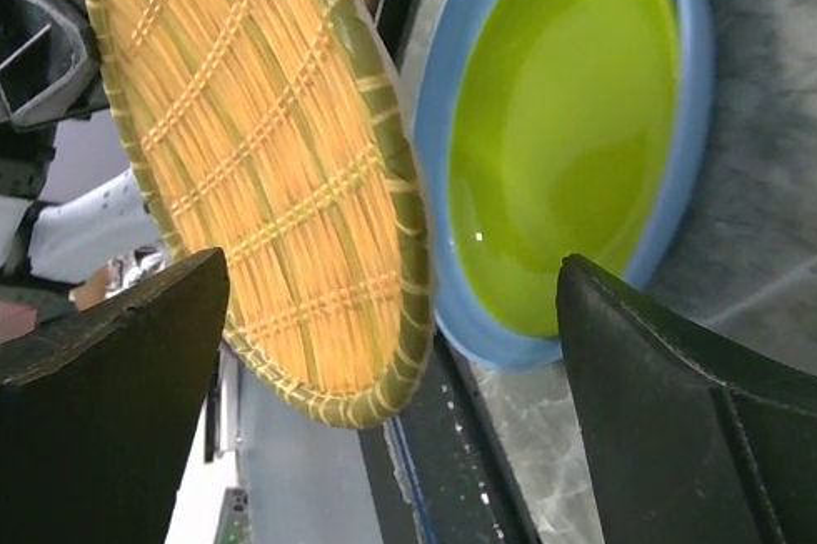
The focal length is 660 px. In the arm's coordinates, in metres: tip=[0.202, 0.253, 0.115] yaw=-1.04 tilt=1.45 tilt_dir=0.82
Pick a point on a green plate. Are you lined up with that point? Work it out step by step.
Green plate: pixel (567, 97)
Going straight down, the gripper lands at: (392, 266)
Gap right in the picture ~ -0.049 m (as if seen from straight overhead; perspective puts the point's pixel right of the landing spot)
Gap up in the picture ~ 0.090 m
Picture right, in the arm's axes = (cos(yaw), sin(yaw)) = (cos(-1.04), sin(-1.04)) = (0.506, -0.862)
Picture up, in the arm's axes = (-sin(yaw), cos(yaw)) = (0.862, 0.506)
Move = gap right * picture right + gap up * picture up = -0.049 * (0.506, -0.862) + 0.090 * (0.862, 0.506) = (0.053, 0.088) m
Target = tip + move = (0.202, 0.253) + (0.053, 0.088) = (0.255, 0.341) m
Distance to move = sqrt(0.053**2 + 0.088**2) = 0.103 m
Lined up (within 0.02 m)? 0.103 >= 0.02, so no
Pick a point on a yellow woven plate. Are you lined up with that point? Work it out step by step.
Yellow woven plate: pixel (249, 72)
Going straight down, the gripper lands at: (392, 266)
Gap right in the picture ~ -0.024 m
Gap up in the picture ~ 0.058 m
Picture right, in the arm's axes = (cos(yaw), sin(yaw)) = (cos(-1.04), sin(-1.04)) = (0.506, -0.862)
Picture up, in the arm's axes = (-sin(yaw), cos(yaw)) = (0.862, 0.506)
Move = gap right * picture right + gap up * picture up = -0.024 * (0.506, -0.862) + 0.058 * (0.862, 0.506) = (0.038, 0.050) m
Target = tip + move = (0.202, 0.253) + (0.038, 0.050) = (0.240, 0.303) m
Distance to move = sqrt(0.038**2 + 0.050**2) = 0.063 m
Lined up (within 0.02 m)? 0.063 >= 0.02, so no
